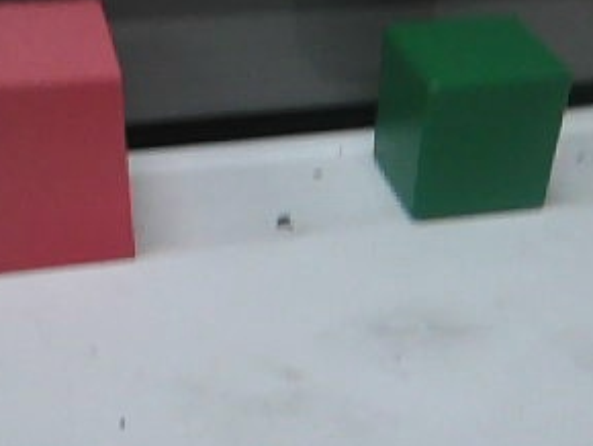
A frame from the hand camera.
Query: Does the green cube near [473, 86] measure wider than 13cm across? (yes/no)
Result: no
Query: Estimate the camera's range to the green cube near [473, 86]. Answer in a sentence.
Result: Relative to the camera, the green cube near [473, 86] sits at a depth of 0.318m.
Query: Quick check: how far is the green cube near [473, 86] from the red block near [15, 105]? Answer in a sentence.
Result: Taking depth into account, the green cube near [473, 86] and the red block near [15, 105] are 0.141m apart.
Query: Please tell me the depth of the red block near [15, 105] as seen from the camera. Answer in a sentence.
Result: Relative to the camera, the red block near [15, 105] sits at a depth of 0.283m.
